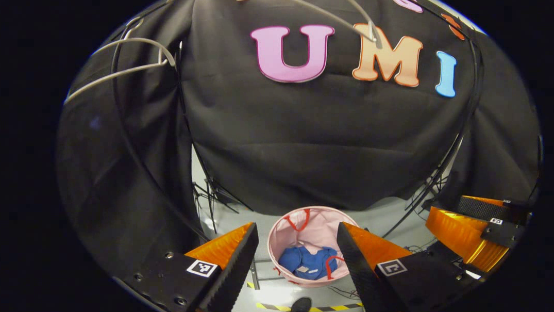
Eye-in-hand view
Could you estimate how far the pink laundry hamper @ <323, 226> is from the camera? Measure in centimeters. 67.1 centimeters
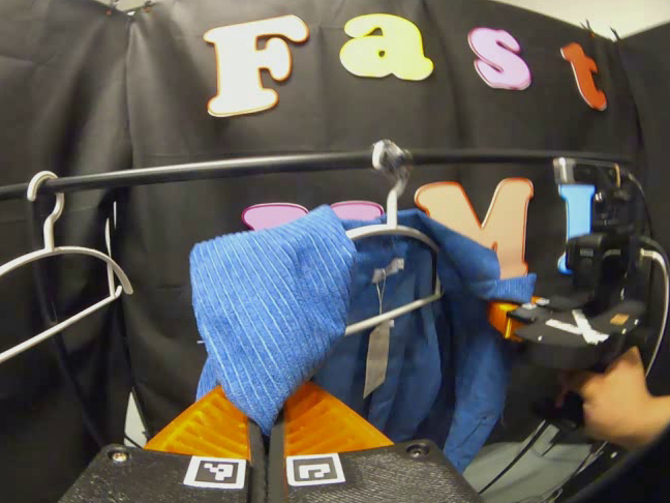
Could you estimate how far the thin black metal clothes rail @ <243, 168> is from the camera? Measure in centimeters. 27.4 centimeters
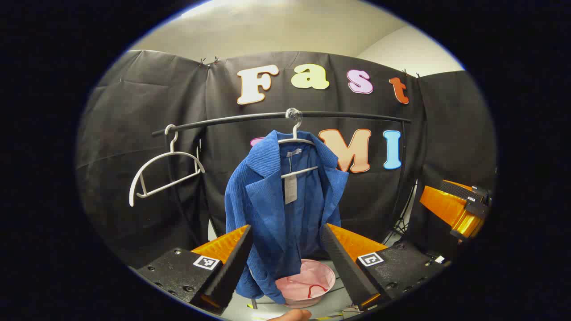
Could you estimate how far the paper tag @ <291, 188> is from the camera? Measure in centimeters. 36.9 centimeters
